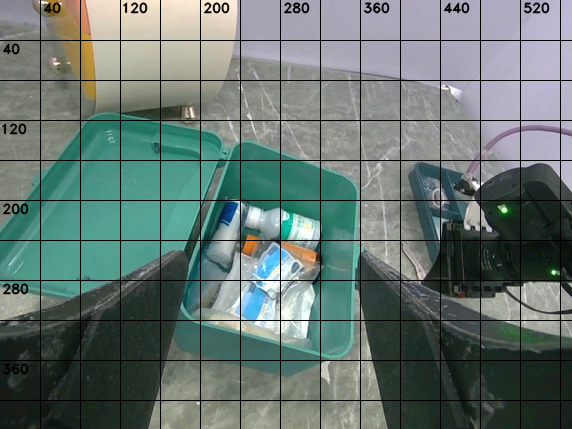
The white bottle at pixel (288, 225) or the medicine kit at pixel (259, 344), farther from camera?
the white bottle
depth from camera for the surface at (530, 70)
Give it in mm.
around 802mm
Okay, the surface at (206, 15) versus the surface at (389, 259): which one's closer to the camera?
the surface at (206, 15)
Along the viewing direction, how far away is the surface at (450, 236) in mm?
around 451mm
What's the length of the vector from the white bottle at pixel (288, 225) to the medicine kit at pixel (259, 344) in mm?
around 185mm
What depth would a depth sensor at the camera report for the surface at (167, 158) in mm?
around 395mm
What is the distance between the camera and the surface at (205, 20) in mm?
around 390mm
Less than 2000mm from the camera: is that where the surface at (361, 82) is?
yes
